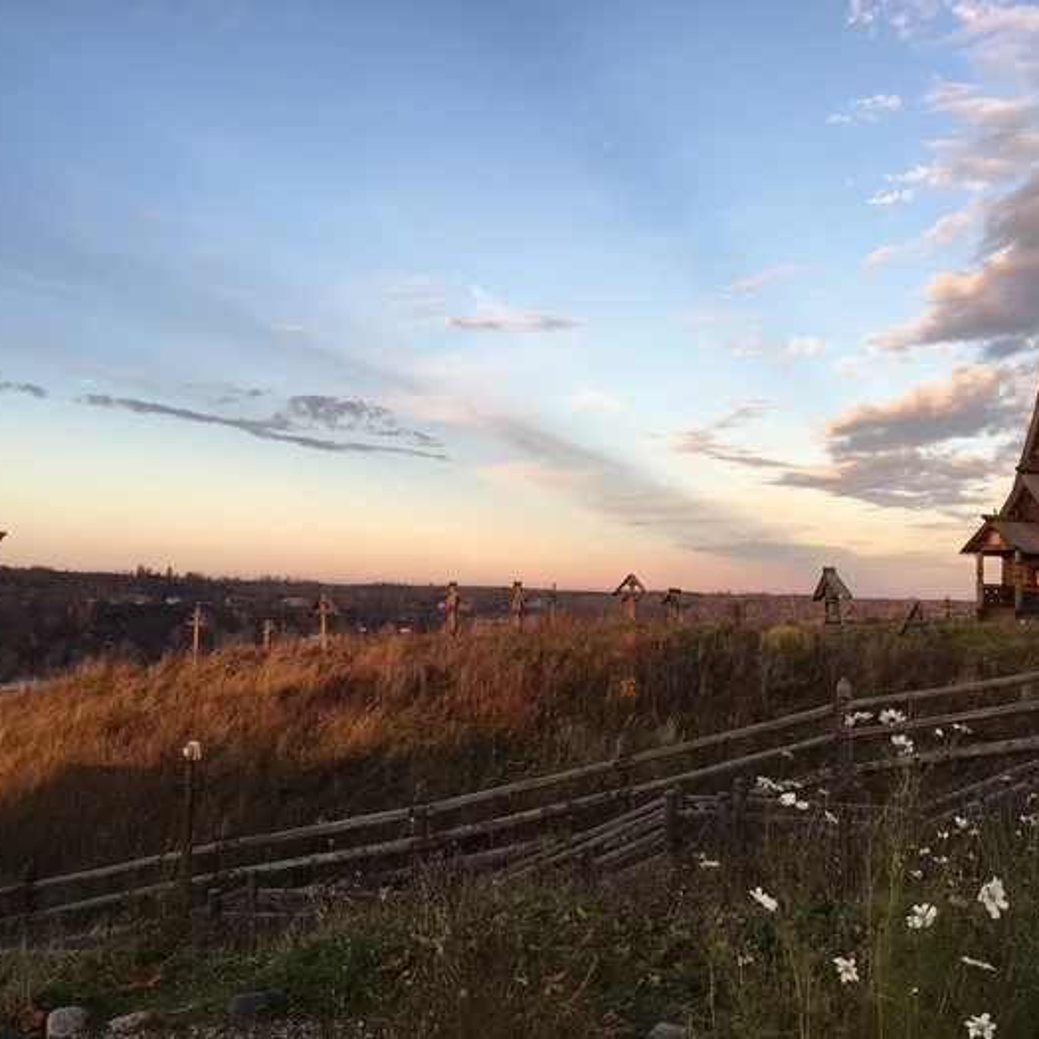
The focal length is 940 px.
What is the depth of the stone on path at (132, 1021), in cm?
525.0
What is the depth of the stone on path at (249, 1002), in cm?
516.8
